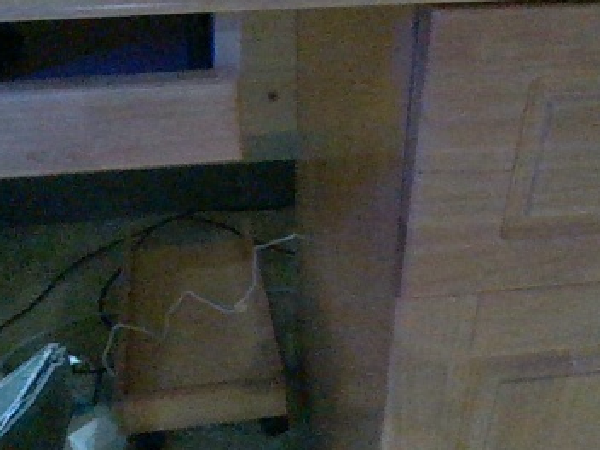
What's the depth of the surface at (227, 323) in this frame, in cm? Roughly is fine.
It's roughly 104 cm from the lens.

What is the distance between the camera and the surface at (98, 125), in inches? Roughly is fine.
The surface at (98, 125) sits about 14 in away.

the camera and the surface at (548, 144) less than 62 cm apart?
Yes.

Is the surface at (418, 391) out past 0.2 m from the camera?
Yes.

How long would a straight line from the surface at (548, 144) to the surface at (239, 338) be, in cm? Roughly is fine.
approx 69 cm

